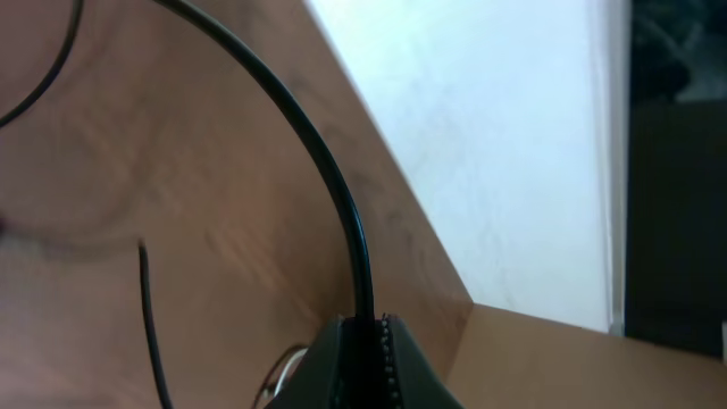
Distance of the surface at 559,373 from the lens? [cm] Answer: That's 91.0 centimeters.
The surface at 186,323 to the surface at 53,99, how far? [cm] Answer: Close to 26.5 centimeters.
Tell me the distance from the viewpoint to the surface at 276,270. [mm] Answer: It's 530 millimeters away.
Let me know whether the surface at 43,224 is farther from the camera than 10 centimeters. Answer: Yes
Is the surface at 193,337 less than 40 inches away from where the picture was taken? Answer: Yes
